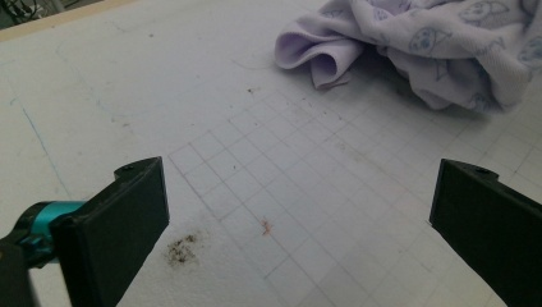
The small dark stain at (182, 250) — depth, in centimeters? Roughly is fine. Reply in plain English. Somewhere near 17 cm.
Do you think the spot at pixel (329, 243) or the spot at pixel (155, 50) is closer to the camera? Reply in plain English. That would be the spot at pixel (329, 243).
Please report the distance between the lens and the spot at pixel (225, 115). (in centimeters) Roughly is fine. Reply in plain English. That's 25 cm.
